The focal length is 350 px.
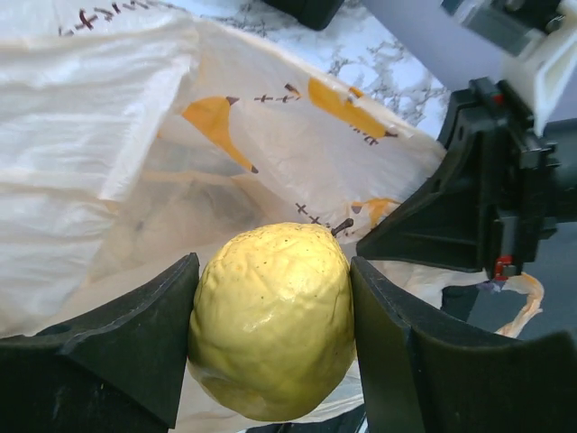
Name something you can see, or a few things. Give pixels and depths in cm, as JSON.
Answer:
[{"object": "plastic bag", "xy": [270, 153], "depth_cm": 21.9}]

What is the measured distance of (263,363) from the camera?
10.9 cm

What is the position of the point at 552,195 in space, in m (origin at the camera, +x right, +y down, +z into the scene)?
(0.127, -0.012, 0.170)

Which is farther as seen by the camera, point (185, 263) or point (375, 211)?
point (375, 211)

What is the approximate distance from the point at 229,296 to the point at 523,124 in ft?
0.503

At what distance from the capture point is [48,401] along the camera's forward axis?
5.7cm

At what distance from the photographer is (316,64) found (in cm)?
52.2

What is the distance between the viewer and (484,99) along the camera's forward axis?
18.1 centimetres

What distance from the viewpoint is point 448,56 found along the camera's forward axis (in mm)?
631

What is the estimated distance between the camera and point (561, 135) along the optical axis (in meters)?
0.174

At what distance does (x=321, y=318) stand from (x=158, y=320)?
0.051m

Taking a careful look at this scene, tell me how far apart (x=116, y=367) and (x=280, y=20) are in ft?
1.846

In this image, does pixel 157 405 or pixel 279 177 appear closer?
pixel 157 405

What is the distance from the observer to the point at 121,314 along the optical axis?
0.280 ft

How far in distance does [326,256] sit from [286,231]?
0.019 metres

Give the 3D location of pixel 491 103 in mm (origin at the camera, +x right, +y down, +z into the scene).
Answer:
(101, -59, 176)

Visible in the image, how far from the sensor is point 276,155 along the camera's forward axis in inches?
8.62

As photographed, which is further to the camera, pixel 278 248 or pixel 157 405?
pixel 278 248
